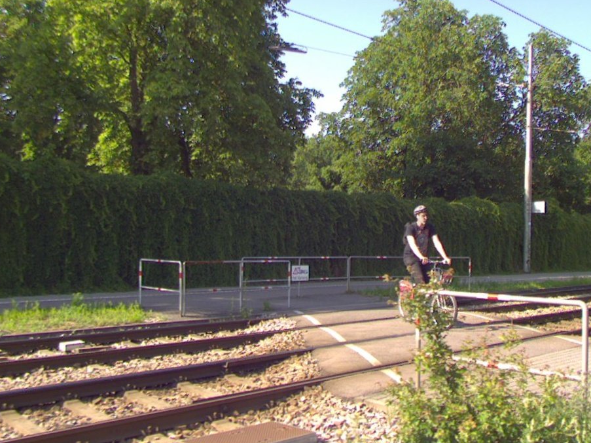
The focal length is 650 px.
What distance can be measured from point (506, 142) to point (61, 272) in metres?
26.4

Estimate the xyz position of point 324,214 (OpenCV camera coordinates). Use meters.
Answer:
(0.98, -0.23, 21.84)

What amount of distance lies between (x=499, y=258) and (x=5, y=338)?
80.3 feet

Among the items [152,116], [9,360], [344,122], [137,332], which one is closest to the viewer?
[9,360]

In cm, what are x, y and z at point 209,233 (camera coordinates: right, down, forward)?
(-247, 33, 1858)

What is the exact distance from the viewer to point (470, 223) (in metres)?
28.2

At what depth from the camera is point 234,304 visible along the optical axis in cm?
1417

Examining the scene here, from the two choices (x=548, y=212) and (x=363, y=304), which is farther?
(x=548, y=212)

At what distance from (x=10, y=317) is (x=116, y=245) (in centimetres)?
584

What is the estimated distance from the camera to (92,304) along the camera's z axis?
40.1ft

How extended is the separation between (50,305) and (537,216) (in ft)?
85.8

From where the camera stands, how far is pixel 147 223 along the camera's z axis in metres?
17.3

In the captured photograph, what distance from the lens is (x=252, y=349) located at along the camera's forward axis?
909cm

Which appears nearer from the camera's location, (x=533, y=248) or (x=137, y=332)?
(x=137, y=332)

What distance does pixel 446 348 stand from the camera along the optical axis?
28.1 feet

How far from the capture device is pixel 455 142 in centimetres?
3381

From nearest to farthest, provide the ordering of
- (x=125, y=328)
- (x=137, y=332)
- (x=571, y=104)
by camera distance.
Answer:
(x=137, y=332) < (x=125, y=328) < (x=571, y=104)

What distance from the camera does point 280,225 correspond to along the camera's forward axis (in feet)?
66.9

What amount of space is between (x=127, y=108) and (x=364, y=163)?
66.6 ft

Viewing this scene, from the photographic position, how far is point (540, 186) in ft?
116

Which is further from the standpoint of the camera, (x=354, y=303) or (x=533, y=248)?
(x=533, y=248)

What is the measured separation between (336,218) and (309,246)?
1.49 meters

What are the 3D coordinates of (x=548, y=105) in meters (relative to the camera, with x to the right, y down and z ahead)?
(11.72, -5.15, 30.48)
